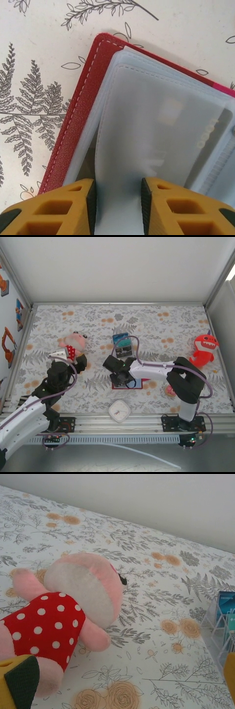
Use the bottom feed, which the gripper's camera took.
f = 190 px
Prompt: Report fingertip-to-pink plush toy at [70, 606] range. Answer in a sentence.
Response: It measures 14.4 centimetres.

